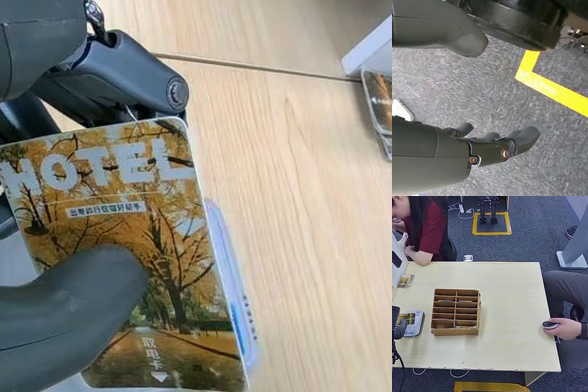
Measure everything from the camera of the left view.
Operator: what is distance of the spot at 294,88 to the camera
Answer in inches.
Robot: About 13.3in
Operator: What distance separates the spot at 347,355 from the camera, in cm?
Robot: About 27.3cm
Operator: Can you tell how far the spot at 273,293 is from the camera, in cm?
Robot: About 26.5cm
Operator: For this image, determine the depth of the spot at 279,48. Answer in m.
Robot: About 0.348m
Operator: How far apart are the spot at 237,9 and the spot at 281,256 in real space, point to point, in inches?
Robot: About 7.3in
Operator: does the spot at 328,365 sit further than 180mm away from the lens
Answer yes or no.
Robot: Yes
